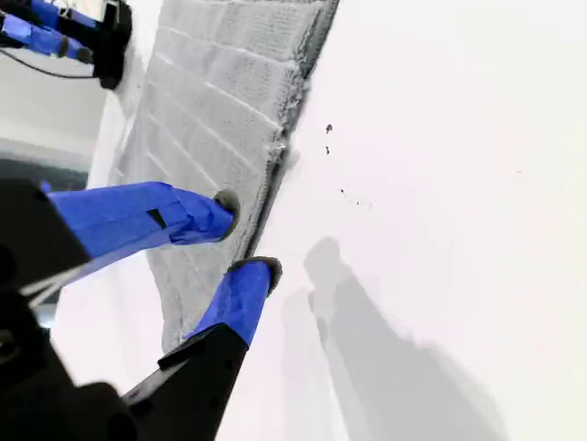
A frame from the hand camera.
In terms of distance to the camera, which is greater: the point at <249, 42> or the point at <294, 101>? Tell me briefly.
The point at <249, 42> is more distant.
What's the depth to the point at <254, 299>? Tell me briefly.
Maybe 4.6 inches.
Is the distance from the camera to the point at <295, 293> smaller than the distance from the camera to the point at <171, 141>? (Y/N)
Y
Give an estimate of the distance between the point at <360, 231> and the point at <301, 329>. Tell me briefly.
Close to 1.9 inches.
